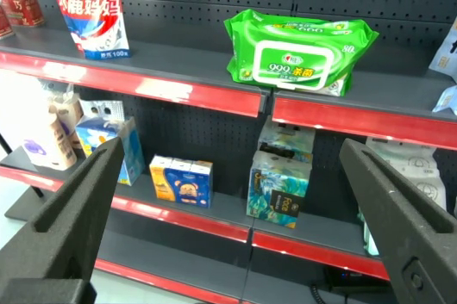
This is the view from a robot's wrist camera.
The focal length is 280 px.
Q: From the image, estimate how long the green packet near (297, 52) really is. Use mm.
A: about 186 mm
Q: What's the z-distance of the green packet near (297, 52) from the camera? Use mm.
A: about 422 mm
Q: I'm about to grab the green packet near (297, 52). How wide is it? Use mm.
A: about 110 mm
